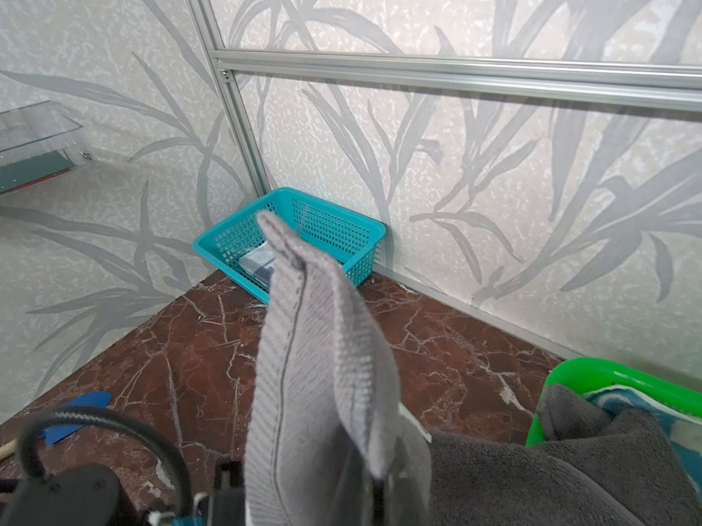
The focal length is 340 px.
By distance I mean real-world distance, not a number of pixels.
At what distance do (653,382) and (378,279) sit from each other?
0.467 metres

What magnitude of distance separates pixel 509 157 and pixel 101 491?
0.528 metres

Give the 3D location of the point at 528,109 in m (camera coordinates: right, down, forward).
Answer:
(0.222, -0.179, 0.410)

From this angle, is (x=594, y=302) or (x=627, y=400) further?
(x=594, y=302)

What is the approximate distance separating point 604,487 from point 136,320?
0.883 meters

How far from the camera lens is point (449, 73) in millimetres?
418

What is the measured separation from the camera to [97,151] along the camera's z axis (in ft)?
2.185

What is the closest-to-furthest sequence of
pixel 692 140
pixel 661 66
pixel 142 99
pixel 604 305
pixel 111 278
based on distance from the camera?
1. pixel 661 66
2. pixel 692 140
3. pixel 604 305
4. pixel 142 99
5. pixel 111 278

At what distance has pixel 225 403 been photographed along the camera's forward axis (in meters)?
0.586

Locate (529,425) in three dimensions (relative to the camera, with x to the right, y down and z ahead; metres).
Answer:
(0.250, 0.212, 0.471)

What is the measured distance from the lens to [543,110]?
400 millimetres

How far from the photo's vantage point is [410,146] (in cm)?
56.1

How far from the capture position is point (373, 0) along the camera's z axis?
467mm

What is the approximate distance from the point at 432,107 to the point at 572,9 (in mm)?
198

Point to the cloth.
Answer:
(320, 369)

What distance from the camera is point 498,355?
1.817 ft

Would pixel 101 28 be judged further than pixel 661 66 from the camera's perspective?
Yes

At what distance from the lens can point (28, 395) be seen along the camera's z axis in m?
0.714
